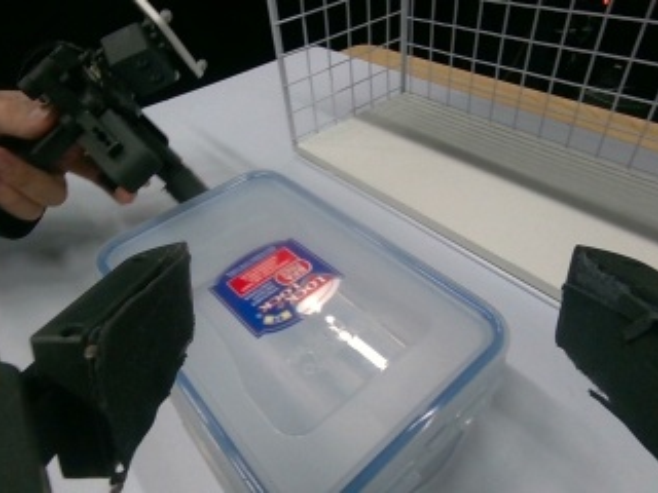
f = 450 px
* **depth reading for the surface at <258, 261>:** 22 centimetres
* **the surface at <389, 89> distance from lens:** 52 centimetres
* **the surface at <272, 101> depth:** 54 centimetres
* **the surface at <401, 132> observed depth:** 43 centimetres
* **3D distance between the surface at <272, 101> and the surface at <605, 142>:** 36 centimetres
